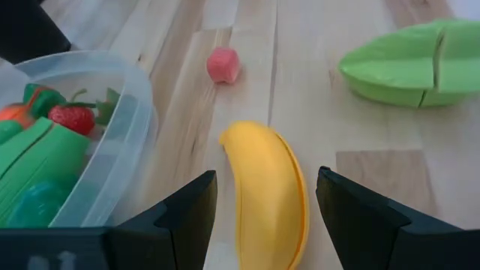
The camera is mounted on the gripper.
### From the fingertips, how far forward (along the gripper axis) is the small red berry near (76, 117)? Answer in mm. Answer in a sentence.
The remaining forward travel before the fingers are even with the small red berry near (76, 117) is 84 mm.

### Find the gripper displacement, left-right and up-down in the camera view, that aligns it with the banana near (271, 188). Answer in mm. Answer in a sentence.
Pointing the fingers straight at the banana near (271, 188) calls for a shift of 3 mm to the right and 6 mm down.

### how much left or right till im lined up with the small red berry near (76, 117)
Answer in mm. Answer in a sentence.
The horizontal offset in the image from the tool tip to the small red berry near (76, 117) is 140 mm to the left.

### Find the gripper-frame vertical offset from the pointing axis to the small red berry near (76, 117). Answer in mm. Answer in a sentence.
In the gripper's own frame, the small red berry near (76, 117)'s up/down displacement from the approach line is 6 mm up.

